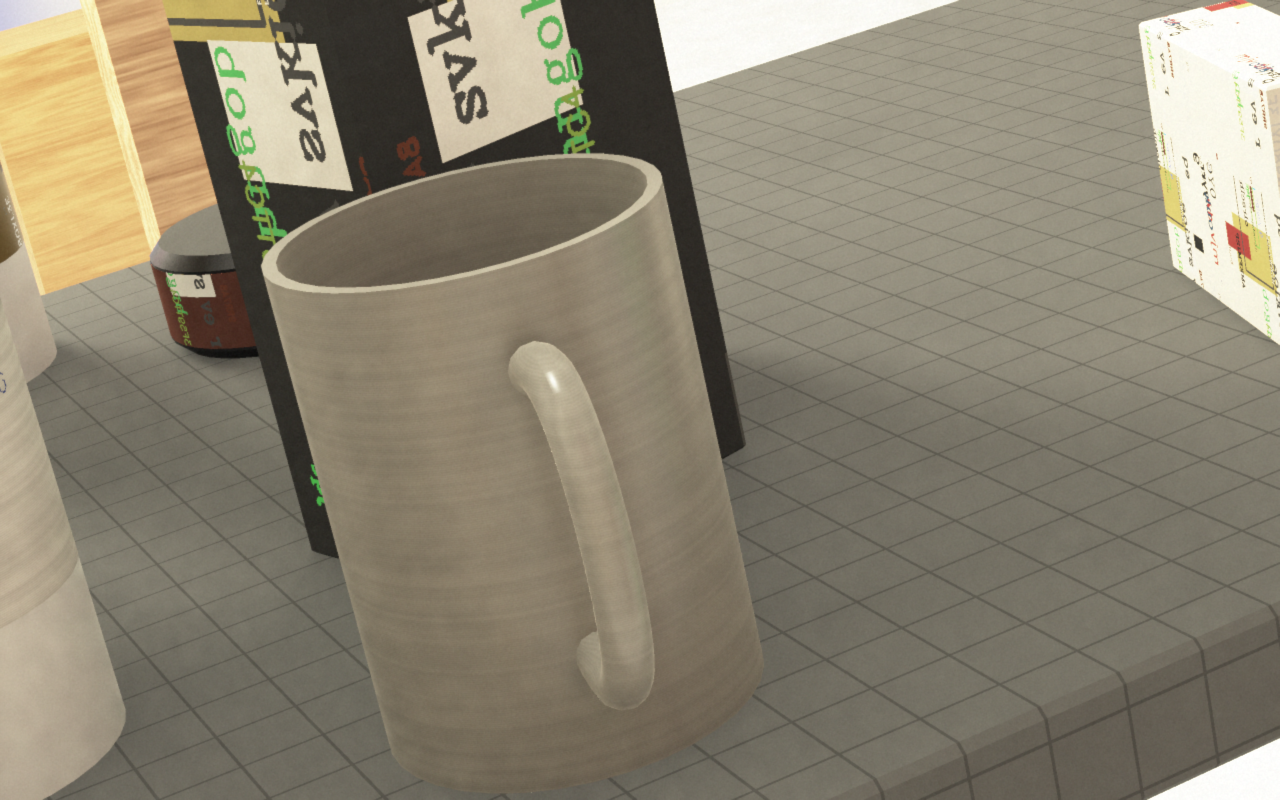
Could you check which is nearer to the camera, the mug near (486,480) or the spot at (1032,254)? The mug near (486,480)
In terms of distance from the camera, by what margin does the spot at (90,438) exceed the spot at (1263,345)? 5.0 inches
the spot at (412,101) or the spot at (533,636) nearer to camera The spot at (533,636)
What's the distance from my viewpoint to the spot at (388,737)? 21.7 inches
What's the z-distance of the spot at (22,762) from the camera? 22.2 inches
